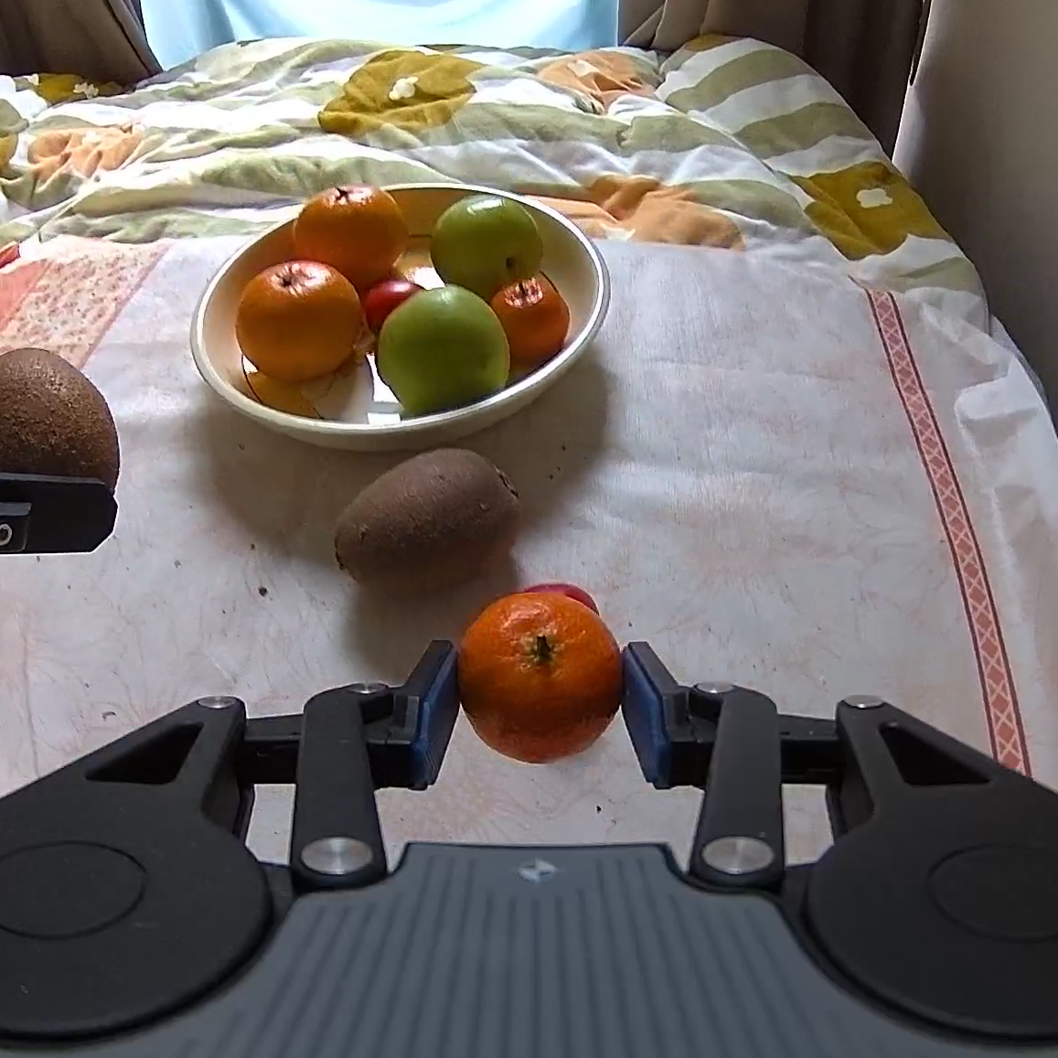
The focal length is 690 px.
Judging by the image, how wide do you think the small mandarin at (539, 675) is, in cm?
3.1
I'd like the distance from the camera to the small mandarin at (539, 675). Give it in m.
0.122
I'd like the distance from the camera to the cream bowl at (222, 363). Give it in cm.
28.9
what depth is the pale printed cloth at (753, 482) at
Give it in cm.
28.1
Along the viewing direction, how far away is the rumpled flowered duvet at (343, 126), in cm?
87.3
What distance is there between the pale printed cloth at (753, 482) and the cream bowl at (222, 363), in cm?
24.3
